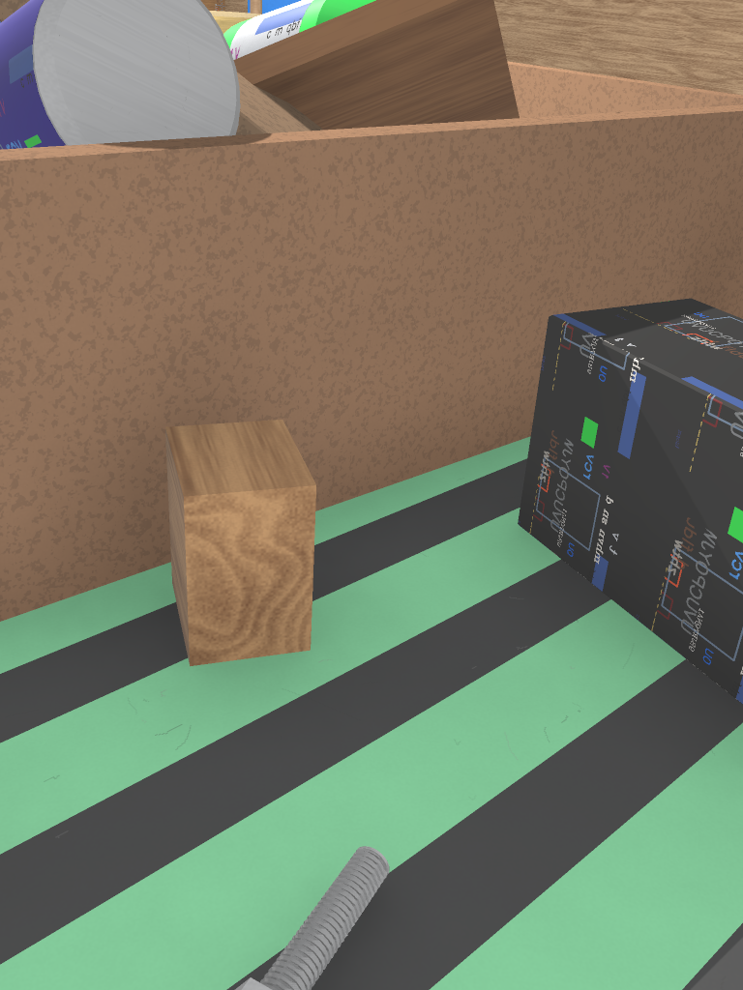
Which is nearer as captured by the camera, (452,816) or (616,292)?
(452,816)

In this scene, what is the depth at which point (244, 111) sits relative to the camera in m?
0.35

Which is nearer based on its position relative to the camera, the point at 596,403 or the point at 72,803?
the point at 72,803

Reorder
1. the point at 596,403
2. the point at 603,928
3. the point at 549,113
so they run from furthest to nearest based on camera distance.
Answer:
the point at 549,113
the point at 596,403
the point at 603,928

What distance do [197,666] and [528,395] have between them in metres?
0.19

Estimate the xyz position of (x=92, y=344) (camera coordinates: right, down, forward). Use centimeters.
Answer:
(-7.2, -3.9, 25.2)

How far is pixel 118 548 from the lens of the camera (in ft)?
0.93

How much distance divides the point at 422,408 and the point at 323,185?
94 millimetres

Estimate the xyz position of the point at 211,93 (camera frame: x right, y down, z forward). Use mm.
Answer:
(-48, -122, 296)

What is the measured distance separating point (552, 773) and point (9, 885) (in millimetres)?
120

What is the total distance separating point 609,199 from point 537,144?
0.05 meters

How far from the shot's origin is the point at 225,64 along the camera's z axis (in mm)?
299

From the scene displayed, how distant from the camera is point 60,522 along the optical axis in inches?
10.52

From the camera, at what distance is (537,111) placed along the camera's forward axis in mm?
538

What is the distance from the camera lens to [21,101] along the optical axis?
27.7cm

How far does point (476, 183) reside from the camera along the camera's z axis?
0.32m

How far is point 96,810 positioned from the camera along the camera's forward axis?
0.692ft

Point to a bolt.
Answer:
(326,924)
